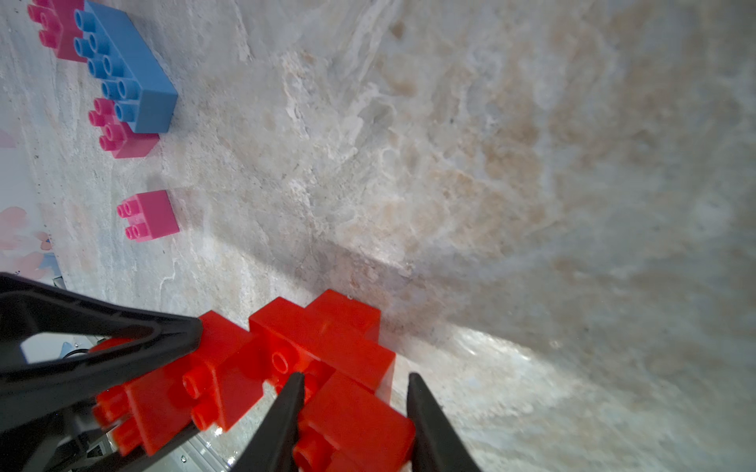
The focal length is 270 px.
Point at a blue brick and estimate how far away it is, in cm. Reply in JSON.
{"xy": [122, 63], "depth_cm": 14.8}
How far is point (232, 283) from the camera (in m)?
0.19
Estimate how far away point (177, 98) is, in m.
0.16
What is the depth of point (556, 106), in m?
0.08
